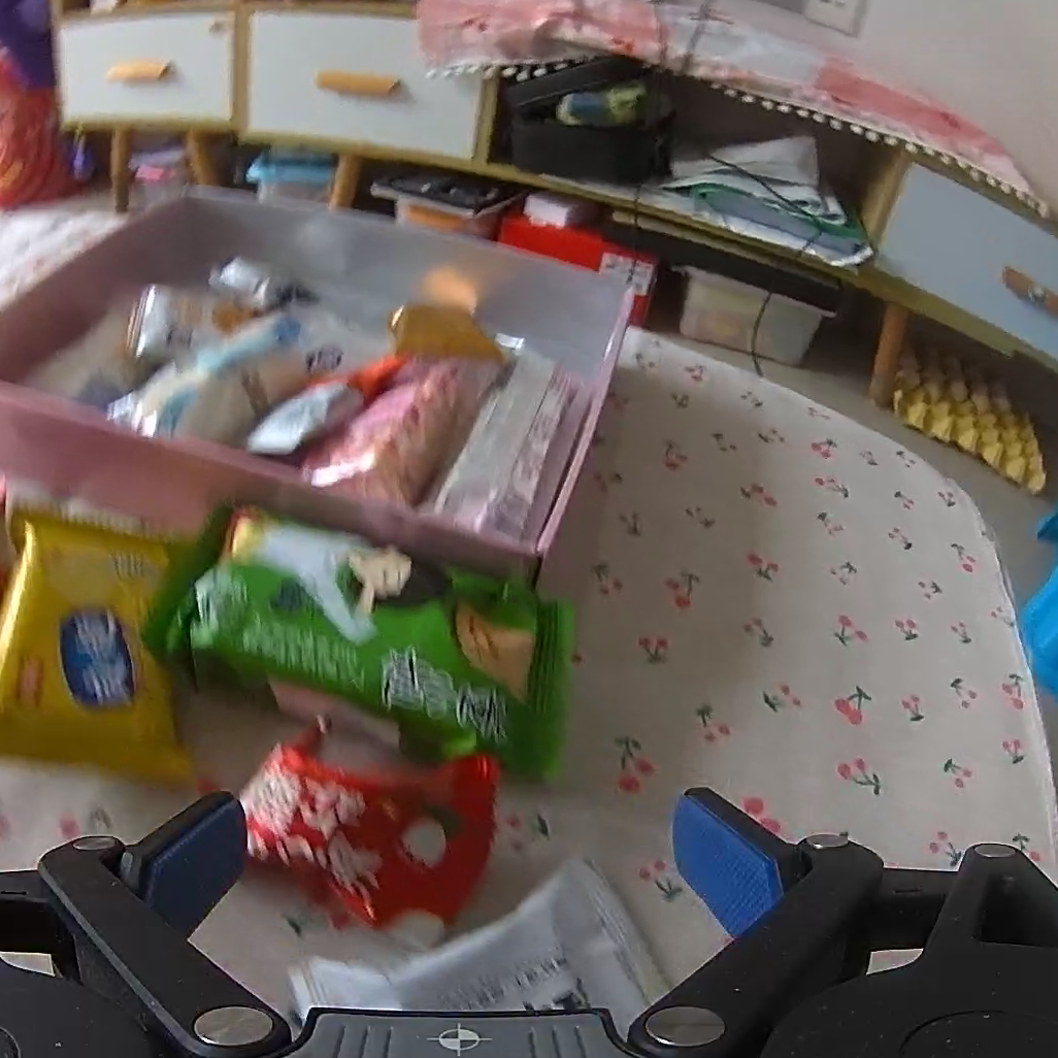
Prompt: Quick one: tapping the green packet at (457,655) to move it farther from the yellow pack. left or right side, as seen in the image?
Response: Left.

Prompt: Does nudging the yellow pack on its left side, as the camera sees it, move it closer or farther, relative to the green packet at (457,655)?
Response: Closer.

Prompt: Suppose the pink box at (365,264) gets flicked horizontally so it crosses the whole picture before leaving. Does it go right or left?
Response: Right.

